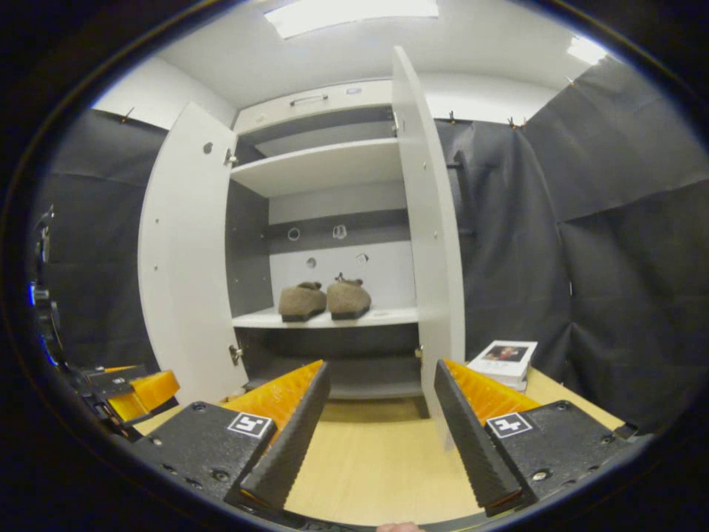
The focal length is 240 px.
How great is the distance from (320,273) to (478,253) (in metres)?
0.68

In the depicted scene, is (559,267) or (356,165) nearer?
(356,165)

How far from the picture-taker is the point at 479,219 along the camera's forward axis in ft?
3.09

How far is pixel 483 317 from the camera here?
93.1 centimetres

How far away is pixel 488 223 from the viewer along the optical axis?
93.2 centimetres

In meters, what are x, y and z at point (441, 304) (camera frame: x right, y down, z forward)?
(0.095, 0.048, 0.244)

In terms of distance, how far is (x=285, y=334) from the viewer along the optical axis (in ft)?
2.50

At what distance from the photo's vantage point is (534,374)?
53.8cm

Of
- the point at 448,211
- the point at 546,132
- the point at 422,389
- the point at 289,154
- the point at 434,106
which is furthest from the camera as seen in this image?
the point at 434,106

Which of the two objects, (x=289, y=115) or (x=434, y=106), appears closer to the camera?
(x=289, y=115)

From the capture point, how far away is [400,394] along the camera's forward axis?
0.43 metres

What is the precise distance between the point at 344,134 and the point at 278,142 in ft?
0.72

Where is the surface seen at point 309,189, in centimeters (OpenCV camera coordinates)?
(-16.3, -30.0, 77.7)

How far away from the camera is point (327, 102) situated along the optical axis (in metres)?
0.51

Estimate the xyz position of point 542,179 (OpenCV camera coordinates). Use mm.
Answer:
(919, -505, 827)

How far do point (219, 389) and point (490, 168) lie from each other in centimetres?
139.6

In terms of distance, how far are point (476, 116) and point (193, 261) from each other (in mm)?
1491

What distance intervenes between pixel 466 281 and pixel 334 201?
0.67 metres

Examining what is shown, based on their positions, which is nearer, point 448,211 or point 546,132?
point 448,211

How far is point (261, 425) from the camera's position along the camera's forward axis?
63mm

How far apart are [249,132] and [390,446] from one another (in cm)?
98.3

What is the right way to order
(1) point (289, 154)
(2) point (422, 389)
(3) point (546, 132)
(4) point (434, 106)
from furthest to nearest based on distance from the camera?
(4) point (434, 106), (3) point (546, 132), (1) point (289, 154), (2) point (422, 389)

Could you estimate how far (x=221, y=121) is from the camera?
0.50 m
